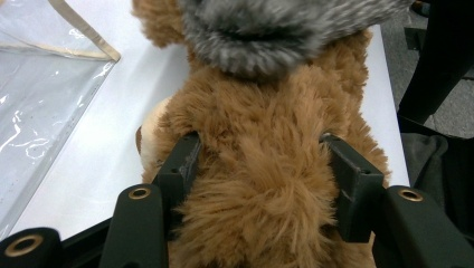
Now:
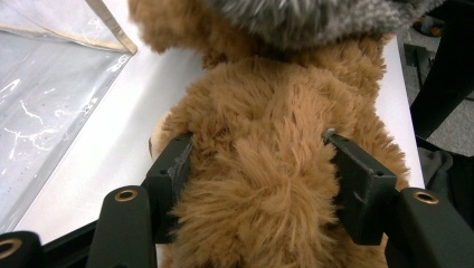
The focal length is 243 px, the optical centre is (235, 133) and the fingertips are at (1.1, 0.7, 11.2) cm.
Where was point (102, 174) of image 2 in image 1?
[88, 181]
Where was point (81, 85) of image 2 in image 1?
[67, 95]
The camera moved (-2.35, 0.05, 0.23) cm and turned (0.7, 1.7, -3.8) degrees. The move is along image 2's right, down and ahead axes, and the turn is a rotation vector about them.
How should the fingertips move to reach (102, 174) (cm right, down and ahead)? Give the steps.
Match in image 1: (88, 181)
Lens distortion: small
Without the rotation = (88, 181) rotated by (-0.7, -1.7, 3.8) degrees = (75, 175)
Parallax in x = 75 - 102 = -27 px
Pixels from centre = 75 - 235 = -160 px
Depth = (focal length * move right - pixels from centre * move ahead) / parallax = (243 * (-2.35) - (-160) * 0.23) / (-27) = (-571.05 - (-36.8)) / (-27) = -534.25 / (-27) = 19.8 cm
Right of the camera ~ -11.0 cm
Down from the camera ~ 3.4 cm
From the fingertips = (right, down, depth) - fingertips = (-11.0, 3.4, 19.8) - (1.1, 0.7, 11.2) = (-12.1, 2.7, 8.6) cm
Between the fingers? no
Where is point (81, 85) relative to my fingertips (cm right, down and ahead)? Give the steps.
Match in image 1: (67, 95)
Lens distortion: small
Without the rotation = (67, 95) rotated by (-0.7, -1.7, 3.8) degrees = (59, 86)
Parallax in x = 59 - 81 = -22 px
Pixels from centre = 59 - 235 = -176 px
Depth = (focal length * move right - pixels from centre * move ahead) / parallax = (243 * (-2.35) - (-176) * 0.23) / (-22) = (-571.05 - (-40.48)) / (-22) = -530.57 / (-22) = 24.1 cm
Right of the camera ~ -15.5 cm
Down from the camera ~ -4.8 cm
From the fingertips = (right, down, depth) - fingertips = (-15.5, -4.8, 24.1) - (1.1, 0.7, 11.2) = (-16.6, -5.5, 12.9) cm
Between the fingers? no
